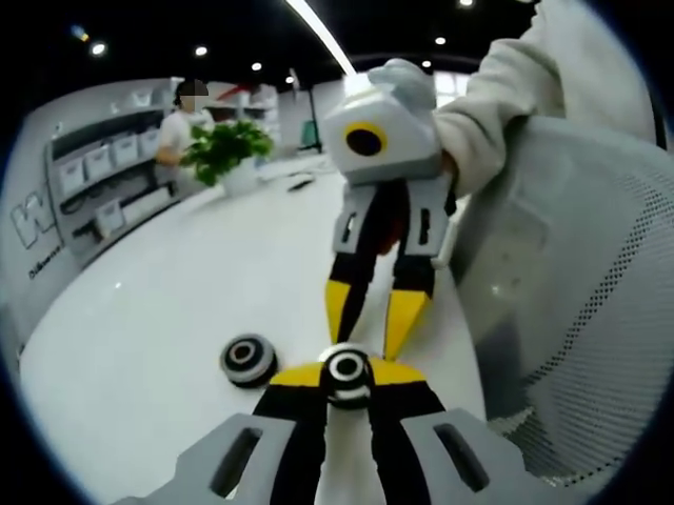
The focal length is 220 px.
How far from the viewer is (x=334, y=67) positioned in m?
3.682

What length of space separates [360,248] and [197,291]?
221 mm

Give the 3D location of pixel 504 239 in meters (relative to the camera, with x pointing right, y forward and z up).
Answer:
(0.159, 0.177, 0.018)

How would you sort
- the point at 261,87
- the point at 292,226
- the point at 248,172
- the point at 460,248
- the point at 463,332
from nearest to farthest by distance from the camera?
1. the point at 463,332
2. the point at 460,248
3. the point at 292,226
4. the point at 248,172
5. the point at 261,87

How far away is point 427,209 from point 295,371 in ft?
0.404

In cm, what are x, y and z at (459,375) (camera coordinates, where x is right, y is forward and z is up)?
(7.9, 12.1, -7.9)

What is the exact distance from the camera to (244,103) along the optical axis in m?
2.715

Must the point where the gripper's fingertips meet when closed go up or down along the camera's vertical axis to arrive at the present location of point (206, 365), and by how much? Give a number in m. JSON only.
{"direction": "down", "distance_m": 0.032}

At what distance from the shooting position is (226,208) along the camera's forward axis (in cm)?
60.1

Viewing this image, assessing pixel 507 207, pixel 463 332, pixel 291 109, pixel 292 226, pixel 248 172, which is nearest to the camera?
pixel 463 332

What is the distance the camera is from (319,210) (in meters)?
0.435

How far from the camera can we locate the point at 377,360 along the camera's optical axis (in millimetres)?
107

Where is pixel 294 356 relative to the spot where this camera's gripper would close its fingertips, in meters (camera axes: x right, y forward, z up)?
(-0.040, 0.039, -0.016)

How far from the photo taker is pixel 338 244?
6.69 inches

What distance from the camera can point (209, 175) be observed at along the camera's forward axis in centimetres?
64.4

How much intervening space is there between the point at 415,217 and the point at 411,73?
97 mm

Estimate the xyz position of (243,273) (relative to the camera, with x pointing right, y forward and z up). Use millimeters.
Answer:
(-126, 267, -19)

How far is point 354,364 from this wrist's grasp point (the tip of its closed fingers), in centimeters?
1.3

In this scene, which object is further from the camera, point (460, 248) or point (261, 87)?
point (261, 87)

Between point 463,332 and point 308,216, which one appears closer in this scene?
point 463,332

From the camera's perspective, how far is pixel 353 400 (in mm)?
108

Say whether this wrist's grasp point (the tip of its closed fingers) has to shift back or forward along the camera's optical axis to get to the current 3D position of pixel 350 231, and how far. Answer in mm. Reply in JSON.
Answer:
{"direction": "forward", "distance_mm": 51}

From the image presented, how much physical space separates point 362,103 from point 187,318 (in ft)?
0.846

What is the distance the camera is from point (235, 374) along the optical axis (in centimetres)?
12.2

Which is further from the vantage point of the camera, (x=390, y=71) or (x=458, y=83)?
(x=458, y=83)

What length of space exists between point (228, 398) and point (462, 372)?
165 millimetres

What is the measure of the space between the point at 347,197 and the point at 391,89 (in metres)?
0.094
